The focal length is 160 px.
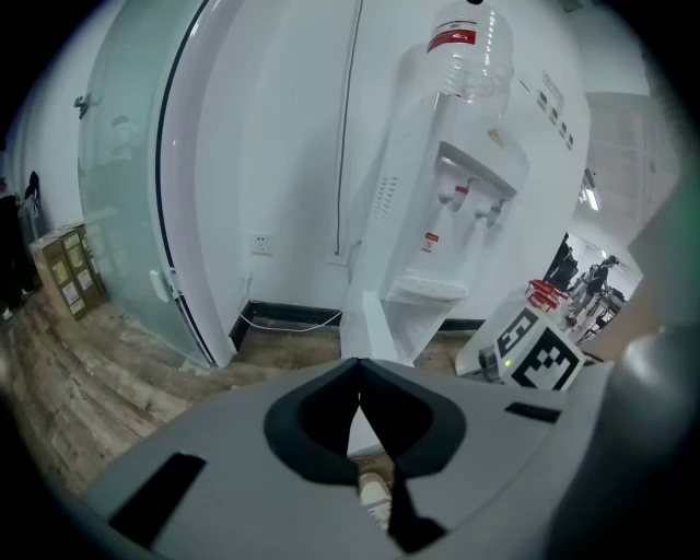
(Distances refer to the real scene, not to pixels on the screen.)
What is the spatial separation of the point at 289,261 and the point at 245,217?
0.228 m

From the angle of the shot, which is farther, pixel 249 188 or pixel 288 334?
pixel 288 334

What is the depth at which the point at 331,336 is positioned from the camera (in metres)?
0.752

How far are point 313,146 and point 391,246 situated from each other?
0.394m

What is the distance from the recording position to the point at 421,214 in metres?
0.315

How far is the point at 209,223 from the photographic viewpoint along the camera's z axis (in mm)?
343

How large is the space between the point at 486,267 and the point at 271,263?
714 mm

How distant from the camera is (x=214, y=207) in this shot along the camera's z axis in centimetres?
34.8

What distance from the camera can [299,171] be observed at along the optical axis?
44.3 centimetres

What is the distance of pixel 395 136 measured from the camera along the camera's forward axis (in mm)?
354

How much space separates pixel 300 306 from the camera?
0.728m

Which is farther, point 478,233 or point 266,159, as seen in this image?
point 266,159

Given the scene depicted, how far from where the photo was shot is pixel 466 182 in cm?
23.9

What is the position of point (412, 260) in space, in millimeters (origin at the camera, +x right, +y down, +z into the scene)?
(140, -47, 370)

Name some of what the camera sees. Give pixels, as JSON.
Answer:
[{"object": "glass partition", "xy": [131, 186]}]

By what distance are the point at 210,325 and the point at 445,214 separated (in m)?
0.701

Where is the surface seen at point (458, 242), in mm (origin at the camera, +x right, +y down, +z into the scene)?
(256, -94, 354)

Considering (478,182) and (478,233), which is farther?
(478,233)
